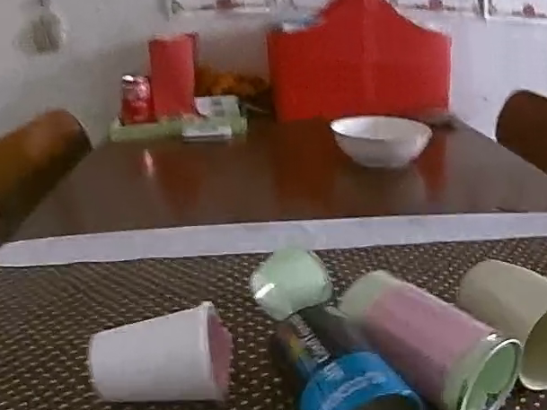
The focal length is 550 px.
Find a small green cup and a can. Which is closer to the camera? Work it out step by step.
Small green cup: pixel (290, 283), depth ≈ 47.7 cm
Can: pixel (136, 96), depth ≈ 120.1 cm
Depths: 47.7 < 120.1
Closer to the camera: small green cup
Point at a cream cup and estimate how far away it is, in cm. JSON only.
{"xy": [531, 325], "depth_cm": 36.6}
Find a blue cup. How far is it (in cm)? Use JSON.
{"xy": [351, 396], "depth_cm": 31.7}
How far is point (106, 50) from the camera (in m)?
1.32
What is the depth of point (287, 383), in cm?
37.2
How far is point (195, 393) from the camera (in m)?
0.38
